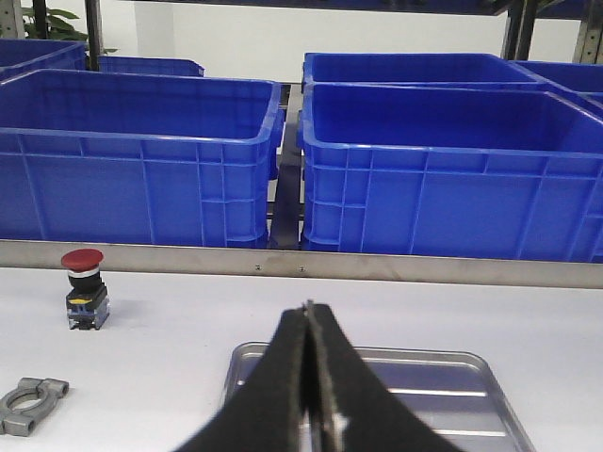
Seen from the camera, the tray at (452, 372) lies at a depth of 428 millimetres.
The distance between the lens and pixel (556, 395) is 405 millimetres.
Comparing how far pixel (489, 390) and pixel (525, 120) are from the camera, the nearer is pixel (489, 390).
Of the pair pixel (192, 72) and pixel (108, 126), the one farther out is pixel (192, 72).
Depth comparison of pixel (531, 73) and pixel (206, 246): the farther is pixel (531, 73).
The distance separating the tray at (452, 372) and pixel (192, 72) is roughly 1904 millimetres.
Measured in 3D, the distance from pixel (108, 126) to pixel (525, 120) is 728 millimetres.
